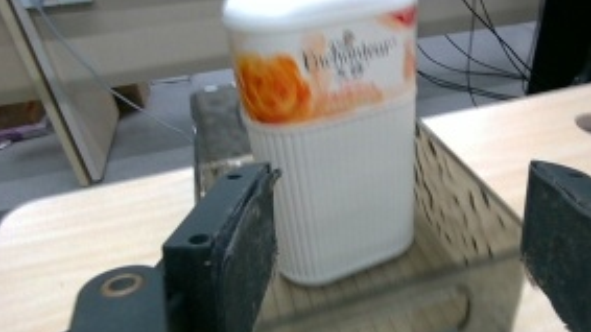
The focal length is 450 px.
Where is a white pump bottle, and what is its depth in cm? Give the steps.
Position in the image: (326, 109)
Edge pixels: (241, 98), (414, 98)
Apparent span = 414 - 241 = 173 px
Physical span ≈ 9.2 cm
Distance = focal length × physical span / apparent span = 450 × 9.2 / 173 = 23.9 cm
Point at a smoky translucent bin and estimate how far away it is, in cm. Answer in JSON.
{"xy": [397, 328], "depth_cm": 22.5}
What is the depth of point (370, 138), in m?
0.250
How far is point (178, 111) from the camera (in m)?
1.982
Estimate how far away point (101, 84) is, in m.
1.365
